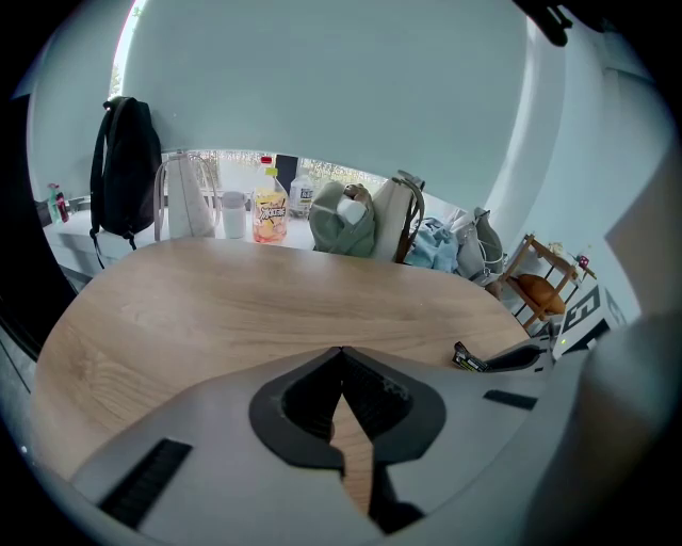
Query: Work out which of pixel x=191, y=294 and pixel x=407, y=309 is closer to the camera. Reply in plain English.
Result: Pixel x=191, y=294, by the look of it.
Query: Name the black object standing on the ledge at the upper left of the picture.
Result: A black backpack
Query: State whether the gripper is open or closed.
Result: The gripper looks closed, with its fingertips meeting.
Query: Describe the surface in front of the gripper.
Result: A light wooden tabletop
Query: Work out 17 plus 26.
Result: 43
